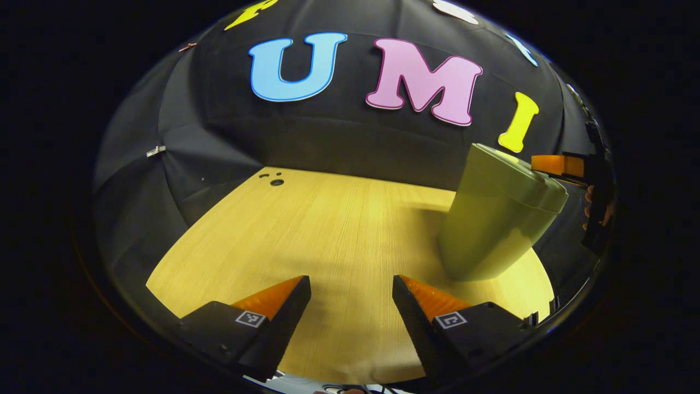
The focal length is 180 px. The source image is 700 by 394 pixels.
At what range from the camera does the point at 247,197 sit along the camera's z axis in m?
0.518

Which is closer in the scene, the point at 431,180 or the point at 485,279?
the point at 485,279

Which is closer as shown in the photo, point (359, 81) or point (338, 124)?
point (359, 81)

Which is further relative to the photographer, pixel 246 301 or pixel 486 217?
pixel 486 217

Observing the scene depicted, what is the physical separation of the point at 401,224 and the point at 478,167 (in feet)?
0.947

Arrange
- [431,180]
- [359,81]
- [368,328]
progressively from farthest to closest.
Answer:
[431,180] → [359,81] → [368,328]

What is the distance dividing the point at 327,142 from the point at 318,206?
0.254 m

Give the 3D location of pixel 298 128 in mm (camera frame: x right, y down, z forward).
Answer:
(-179, -288, 535)

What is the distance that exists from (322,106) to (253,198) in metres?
0.407

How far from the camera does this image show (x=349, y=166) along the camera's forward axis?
25.20 inches

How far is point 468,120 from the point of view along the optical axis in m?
0.421

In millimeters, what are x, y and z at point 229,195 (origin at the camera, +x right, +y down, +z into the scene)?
(-436, -29, 520)

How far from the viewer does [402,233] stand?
457 millimetres

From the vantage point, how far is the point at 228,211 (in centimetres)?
44.1

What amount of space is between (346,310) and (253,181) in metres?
0.611

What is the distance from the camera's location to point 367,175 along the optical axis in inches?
26.21

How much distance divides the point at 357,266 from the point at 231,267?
0.906 ft

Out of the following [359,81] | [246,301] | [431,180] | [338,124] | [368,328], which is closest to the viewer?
[246,301]

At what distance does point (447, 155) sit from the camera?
535 mm

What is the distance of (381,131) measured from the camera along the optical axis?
51.9cm

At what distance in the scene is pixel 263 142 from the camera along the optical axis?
582 mm

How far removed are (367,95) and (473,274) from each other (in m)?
0.603

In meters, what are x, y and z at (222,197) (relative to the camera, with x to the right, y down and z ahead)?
(-0.590, -0.026, 0.652)
